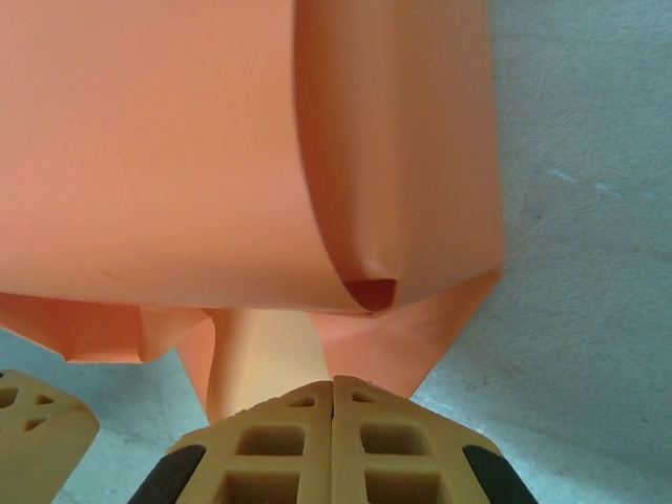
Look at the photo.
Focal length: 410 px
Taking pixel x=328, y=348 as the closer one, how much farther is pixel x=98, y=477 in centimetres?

7.4

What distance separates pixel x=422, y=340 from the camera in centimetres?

11.7

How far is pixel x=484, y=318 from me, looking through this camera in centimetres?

10.9

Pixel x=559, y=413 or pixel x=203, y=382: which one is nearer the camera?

pixel x=559, y=413

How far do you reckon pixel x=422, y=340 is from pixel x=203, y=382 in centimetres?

8.8

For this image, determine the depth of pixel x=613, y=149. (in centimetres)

9.3

